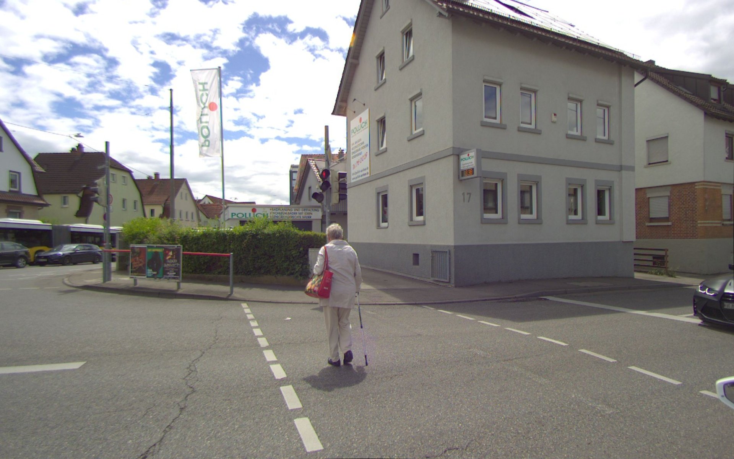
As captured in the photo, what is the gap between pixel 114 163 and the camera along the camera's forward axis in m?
43.0

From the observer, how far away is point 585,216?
48.0 ft

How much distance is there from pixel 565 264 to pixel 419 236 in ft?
18.5

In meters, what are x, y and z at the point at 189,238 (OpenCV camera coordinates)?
(-5.59, 0.20, 11.68)

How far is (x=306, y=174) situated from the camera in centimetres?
2662

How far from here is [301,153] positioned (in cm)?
5405

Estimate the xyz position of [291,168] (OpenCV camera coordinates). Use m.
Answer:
(-11.06, -8.61, 52.89)

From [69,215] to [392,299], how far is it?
140 ft

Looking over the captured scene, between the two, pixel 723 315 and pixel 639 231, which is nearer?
pixel 723 315

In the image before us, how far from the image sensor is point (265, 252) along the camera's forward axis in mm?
11089

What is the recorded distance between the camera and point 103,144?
11898 millimetres

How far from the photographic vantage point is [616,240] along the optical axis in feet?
50.4

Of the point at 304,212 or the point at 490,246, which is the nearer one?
the point at 490,246

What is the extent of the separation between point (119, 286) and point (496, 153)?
12043mm

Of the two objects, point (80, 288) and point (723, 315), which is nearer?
point (723, 315)

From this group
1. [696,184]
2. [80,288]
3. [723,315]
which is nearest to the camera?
[723,315]

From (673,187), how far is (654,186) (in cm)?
89

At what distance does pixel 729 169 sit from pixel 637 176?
417cm

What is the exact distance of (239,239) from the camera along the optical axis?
11.2 metres

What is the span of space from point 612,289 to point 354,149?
1240 centimetres

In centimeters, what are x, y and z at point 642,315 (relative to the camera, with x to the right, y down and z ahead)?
(551, 161, 761)

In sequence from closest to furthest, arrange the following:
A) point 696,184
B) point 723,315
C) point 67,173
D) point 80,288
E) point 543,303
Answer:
1. point 723,315
2. point 543,303
3. point 80,288
4. point 696,184
5. point 67,173

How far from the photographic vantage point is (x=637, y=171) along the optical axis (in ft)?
67.7
